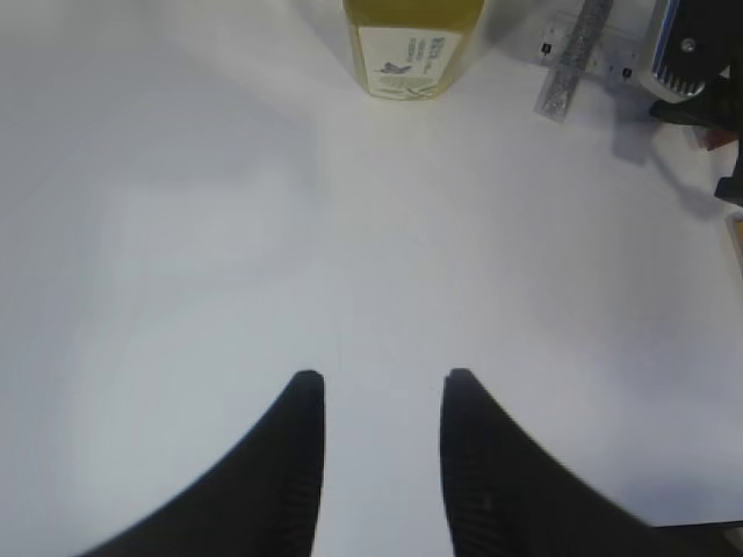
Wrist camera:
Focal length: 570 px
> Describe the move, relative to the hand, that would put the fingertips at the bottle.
Right by 0.5 in, up by 2.8 in and forward by 6.5 in
